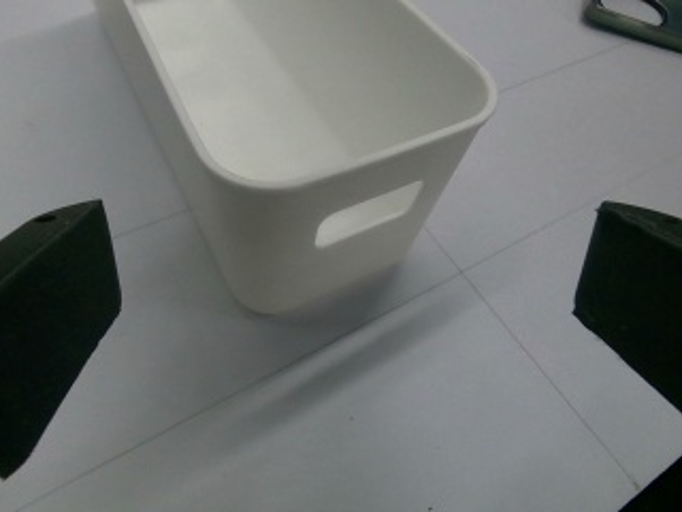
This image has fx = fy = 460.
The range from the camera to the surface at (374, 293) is 21.2 centimetres.
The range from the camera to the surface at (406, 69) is 18.4 centimetres.
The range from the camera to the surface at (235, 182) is 11.5 centimetres.
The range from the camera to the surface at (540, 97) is 30.2 centimetres.
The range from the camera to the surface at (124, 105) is 25.8 centimetres.
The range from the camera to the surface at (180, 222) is 22.1 centimetres.
